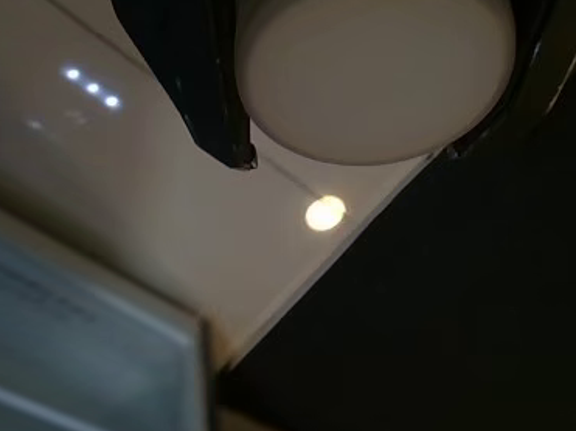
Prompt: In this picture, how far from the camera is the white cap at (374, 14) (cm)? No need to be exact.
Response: I'd say 7 centimeters.

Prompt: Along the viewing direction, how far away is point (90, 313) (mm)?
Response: I'd estimate 809 millimeters.

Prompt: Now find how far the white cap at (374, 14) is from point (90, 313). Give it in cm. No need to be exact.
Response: That's roughly 80 centimeters.

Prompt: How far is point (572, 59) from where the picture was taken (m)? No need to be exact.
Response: I'd estimate 0.07 meters.

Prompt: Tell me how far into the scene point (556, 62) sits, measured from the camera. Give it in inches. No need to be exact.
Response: 3 inches from the camera.

